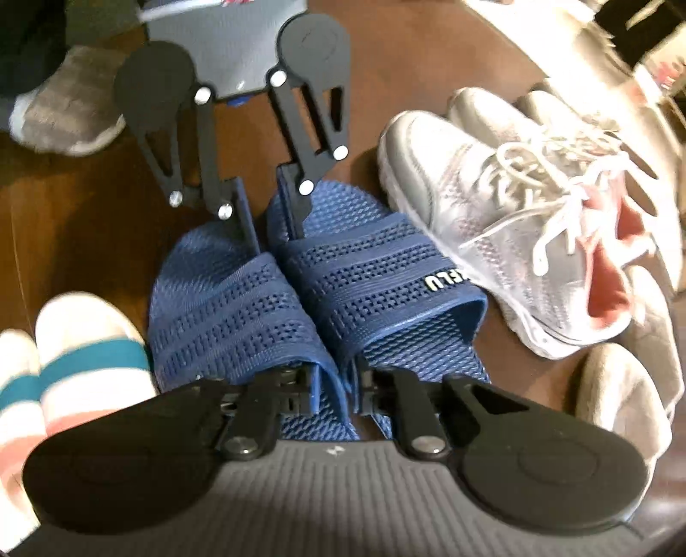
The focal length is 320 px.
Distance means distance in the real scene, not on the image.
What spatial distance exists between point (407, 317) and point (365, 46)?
1.038 feet

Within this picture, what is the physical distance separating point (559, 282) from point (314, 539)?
201mm

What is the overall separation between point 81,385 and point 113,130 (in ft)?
0.720

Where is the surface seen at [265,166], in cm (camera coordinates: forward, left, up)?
(23.4, 5.8, 9.5)

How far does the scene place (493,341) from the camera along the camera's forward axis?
0.223 m

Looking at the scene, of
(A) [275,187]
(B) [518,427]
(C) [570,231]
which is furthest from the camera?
(A) [275,187]

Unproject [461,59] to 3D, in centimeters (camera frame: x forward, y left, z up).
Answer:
(30.9, -16.0, 29.4)

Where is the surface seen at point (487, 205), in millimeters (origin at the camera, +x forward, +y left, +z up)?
(187, -98, 53)

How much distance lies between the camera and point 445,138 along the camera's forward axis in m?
0.201

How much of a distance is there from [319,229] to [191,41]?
13.5 cm

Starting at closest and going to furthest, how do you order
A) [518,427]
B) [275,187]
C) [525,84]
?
[518,427] → [275,187] → [525,84]

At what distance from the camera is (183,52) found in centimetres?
10.7

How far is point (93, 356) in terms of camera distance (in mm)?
147

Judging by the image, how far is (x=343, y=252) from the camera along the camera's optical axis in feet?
0.566

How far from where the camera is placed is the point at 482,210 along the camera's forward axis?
0.620ft

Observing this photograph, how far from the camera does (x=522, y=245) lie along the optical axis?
0.178 m

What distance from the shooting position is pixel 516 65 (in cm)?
33.2

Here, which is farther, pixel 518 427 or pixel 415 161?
pixel 415 161

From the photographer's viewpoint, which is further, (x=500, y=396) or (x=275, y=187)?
(x=275, y=187)

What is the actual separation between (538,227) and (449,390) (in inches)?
5.67

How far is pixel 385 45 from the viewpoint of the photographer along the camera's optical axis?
28.7 cm

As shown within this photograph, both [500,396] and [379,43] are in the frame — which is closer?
[500,396]

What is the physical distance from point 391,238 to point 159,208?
0.173 metres
